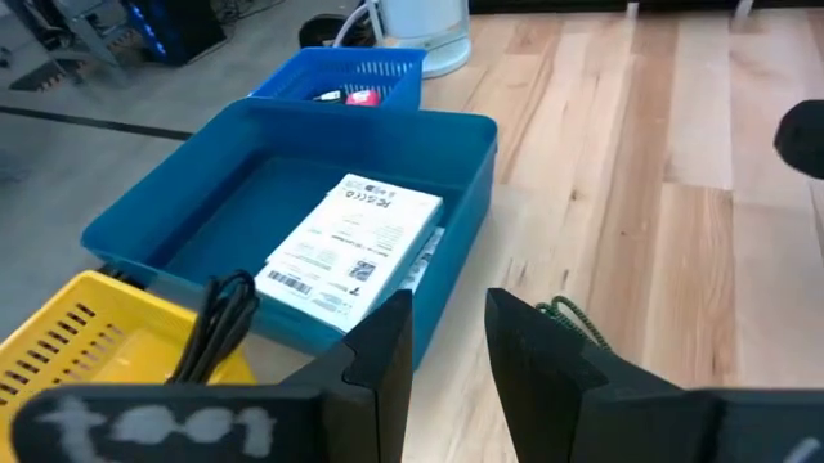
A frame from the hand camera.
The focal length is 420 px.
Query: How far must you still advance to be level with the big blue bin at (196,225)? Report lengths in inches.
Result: 9.7in
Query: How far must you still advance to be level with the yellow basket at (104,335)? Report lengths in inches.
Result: 6.1in
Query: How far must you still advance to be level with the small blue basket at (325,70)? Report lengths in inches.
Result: 15.4in
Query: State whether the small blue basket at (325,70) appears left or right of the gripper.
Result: left
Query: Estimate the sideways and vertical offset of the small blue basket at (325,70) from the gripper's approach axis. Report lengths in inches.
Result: left: 4.3in and up: 2.8in
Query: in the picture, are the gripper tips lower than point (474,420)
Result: no
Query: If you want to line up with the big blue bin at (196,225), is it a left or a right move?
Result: left
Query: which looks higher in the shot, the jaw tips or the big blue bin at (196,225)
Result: the big blue bin at (196,225)
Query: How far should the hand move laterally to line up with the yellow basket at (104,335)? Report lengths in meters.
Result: left: 0.232m
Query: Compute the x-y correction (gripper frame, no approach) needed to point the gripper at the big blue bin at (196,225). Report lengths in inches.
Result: left: 7.9in and down: 2.4in
